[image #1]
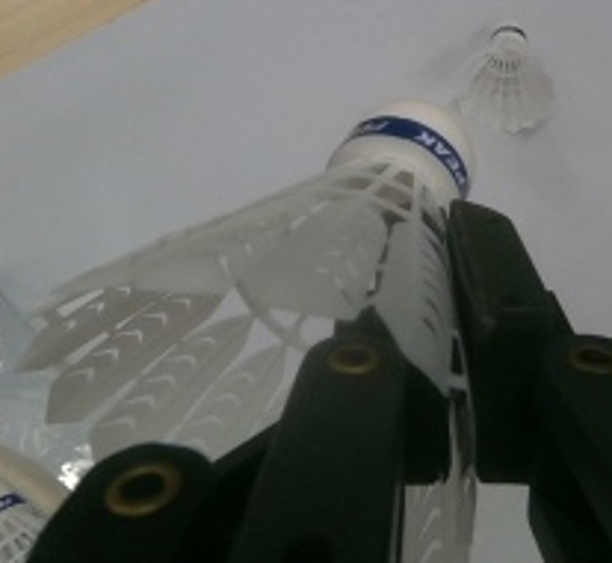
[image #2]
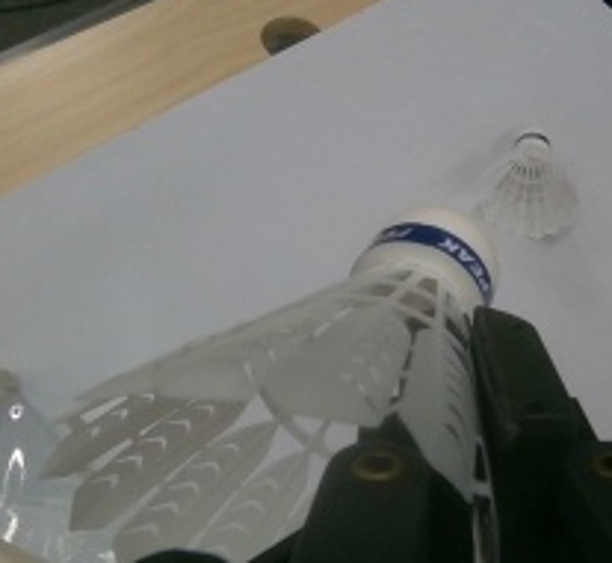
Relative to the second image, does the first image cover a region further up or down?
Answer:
down
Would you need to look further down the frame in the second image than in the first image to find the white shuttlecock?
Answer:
yes
